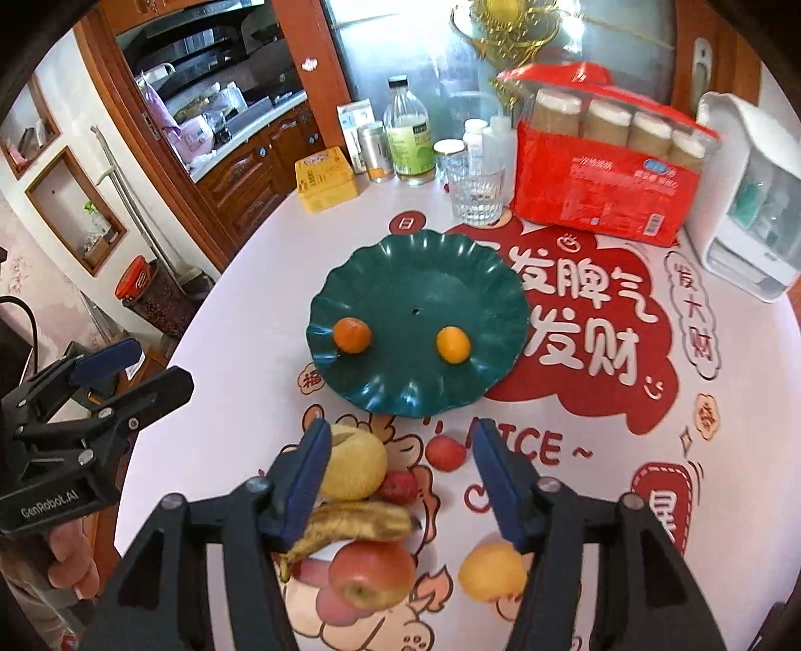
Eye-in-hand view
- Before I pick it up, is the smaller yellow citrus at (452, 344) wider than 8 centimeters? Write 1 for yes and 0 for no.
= 0
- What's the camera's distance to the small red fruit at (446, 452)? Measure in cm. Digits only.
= 24.0
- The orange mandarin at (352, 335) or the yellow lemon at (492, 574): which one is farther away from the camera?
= orange mandarin
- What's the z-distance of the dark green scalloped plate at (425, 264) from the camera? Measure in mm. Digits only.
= 371
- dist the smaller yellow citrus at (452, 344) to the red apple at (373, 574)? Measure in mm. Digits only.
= 212
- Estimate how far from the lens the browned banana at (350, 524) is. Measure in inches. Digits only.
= 8.0
